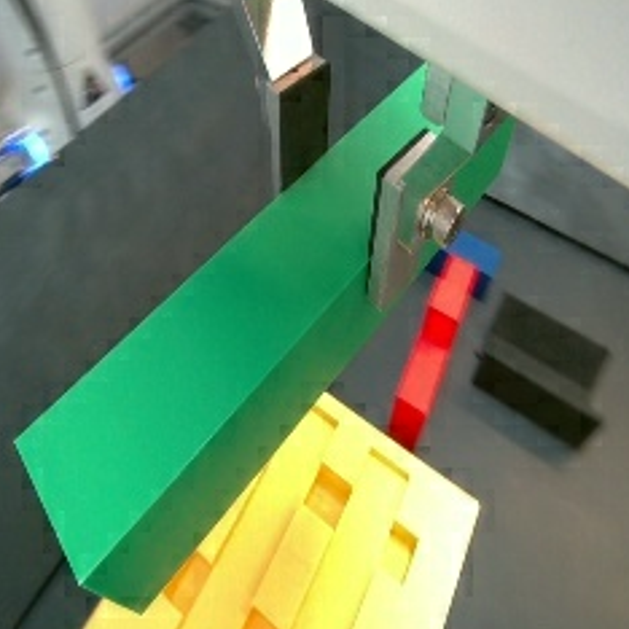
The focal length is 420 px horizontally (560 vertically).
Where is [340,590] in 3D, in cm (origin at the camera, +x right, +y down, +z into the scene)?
(2.0, 16.5, 33.3)

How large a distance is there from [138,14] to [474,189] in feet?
2.88

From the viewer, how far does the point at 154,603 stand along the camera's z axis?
12.53 inches

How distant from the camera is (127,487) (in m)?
0.11

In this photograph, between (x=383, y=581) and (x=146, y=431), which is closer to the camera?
(x=146, y=431)

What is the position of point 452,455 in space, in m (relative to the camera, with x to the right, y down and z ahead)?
(0.142, 0.109, 0.431)

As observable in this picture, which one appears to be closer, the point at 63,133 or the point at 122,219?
the point at 122,219

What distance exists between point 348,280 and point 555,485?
0.38m

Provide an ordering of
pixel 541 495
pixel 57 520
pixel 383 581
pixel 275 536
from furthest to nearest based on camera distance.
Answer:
pixel 541 495, pixel 275 536, pixel 383 581, pixel 57 520

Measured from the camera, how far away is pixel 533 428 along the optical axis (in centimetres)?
44.5

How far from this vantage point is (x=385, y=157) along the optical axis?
0.17 meters

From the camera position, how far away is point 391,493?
36.9cm

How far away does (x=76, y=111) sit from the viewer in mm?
517

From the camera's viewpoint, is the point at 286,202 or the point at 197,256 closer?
the point at 286,202

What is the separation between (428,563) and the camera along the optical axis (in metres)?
0.33

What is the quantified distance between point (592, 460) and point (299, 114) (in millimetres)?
435

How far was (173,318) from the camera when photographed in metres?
0.14

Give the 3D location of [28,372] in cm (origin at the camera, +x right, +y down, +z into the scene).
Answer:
(-25.3, 3.8, 36.8)

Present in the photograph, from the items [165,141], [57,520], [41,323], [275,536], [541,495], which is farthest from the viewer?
[165,141]

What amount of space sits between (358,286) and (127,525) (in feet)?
0.29

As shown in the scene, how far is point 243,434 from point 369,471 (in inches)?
10.61

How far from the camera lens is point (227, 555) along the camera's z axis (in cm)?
34.5

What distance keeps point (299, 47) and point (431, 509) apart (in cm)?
30.2
